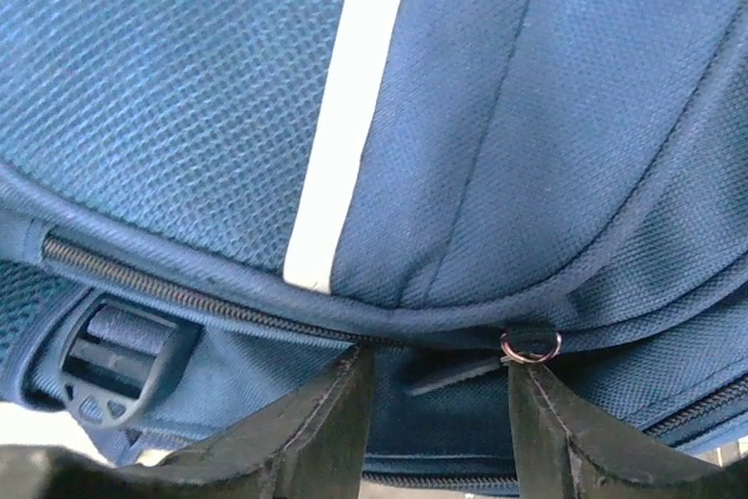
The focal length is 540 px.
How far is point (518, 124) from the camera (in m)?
0.11
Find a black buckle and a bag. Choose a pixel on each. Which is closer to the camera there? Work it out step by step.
Black buckle: at (119, 376), depth ≈ 15.6 cm
Bag: at (252, 184), depth ≈ 11.3 cm
Depths: 11.3 < 15.6
Closer to the camera: bag
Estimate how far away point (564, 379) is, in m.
0.15
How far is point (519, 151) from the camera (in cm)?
11.1
